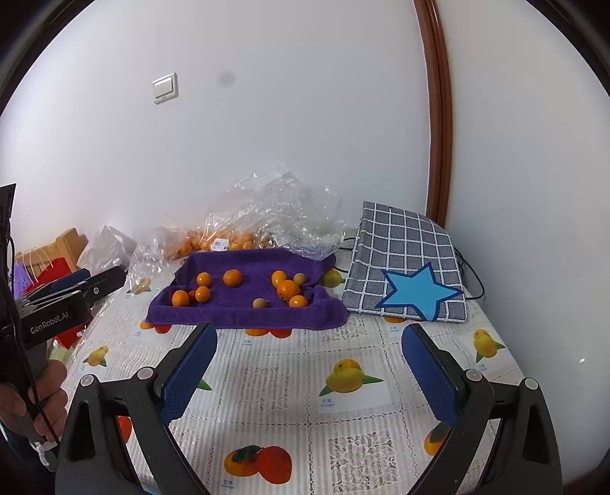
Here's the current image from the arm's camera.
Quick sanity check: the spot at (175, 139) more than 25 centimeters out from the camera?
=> Yes
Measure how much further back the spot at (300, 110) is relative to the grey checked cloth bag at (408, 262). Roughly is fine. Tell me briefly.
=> Approximately 8 centimeters.
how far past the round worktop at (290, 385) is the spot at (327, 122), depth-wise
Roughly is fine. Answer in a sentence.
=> The spot at (327, 122) is farther by 27 centimeters.
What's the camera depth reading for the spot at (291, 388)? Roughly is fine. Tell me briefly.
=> 29 centimeters or so.
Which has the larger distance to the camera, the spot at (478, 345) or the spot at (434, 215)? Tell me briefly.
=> Probably the spot at (434, 215).
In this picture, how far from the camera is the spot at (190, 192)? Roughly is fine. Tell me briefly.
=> 66 centimeters.
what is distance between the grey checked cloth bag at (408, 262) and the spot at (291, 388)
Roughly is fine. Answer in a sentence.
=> The distance is about 35 centimeters.
